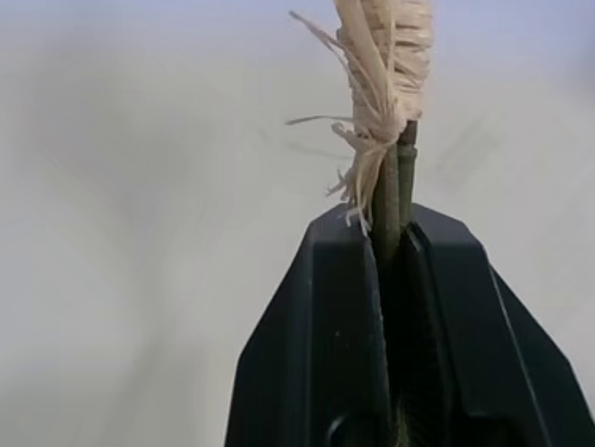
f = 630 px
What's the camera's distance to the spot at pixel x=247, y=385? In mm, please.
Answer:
66 mm
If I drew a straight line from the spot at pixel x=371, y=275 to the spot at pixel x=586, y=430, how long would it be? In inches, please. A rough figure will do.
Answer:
1 in
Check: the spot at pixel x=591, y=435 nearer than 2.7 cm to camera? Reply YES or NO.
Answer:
NO
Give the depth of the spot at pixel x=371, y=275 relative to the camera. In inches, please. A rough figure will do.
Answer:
3 in
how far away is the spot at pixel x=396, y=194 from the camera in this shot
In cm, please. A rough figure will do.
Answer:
8 cm
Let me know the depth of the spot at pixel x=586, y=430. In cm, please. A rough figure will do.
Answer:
6 cm
